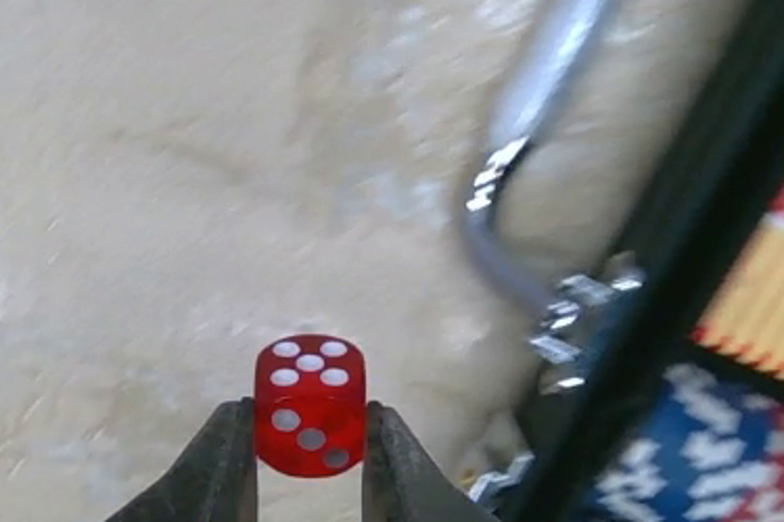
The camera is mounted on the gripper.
Input: From this photo, how wide is the red die at pixel (312,364)?
Output: 1.7 centimetres
Input: From the camera, how far is the red die at pixel (312,364)?
Output: 14.6 centimetres
Input: From the camera, how far is the blue token at pixel (693,468)?
Output: 19.3 centimetres
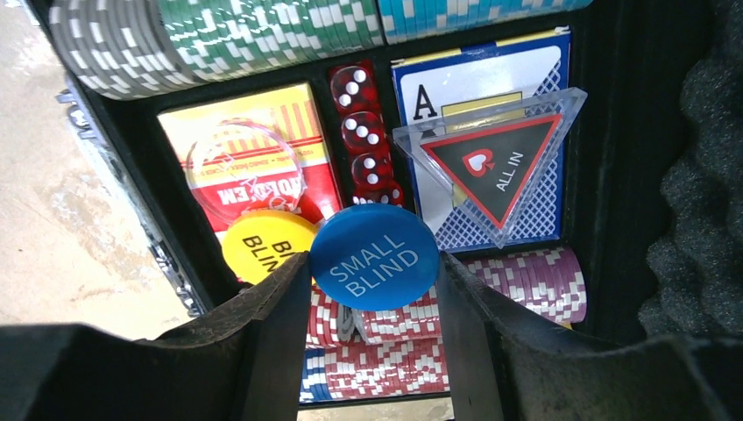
Input: From this photo, how wide is the round blue plastic token at pixel (375,258)?
Output: 4.8 centimetres
Input: From the camera, how far is the yellow token at pixel (269,234)?
Output: 17.0 centimetres
Input: From the camera, how far is the triangular token at pixel (488,158)?
Output: 14.9 centimetres
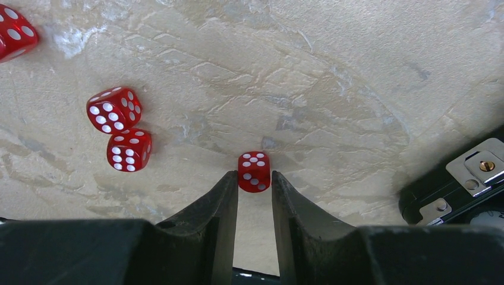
Input: From the camera, how far is the red die at pixel (114,107)?
Output: 11.6 centimetres
